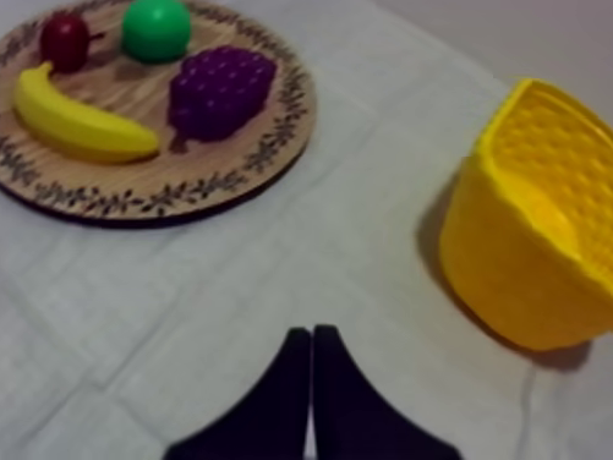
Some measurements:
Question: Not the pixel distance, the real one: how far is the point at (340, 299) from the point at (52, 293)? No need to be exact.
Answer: 7 in

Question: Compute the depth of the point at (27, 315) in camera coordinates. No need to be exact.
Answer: 9 in

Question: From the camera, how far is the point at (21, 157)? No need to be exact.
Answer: 11 in

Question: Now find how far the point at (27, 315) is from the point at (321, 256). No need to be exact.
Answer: 8 in

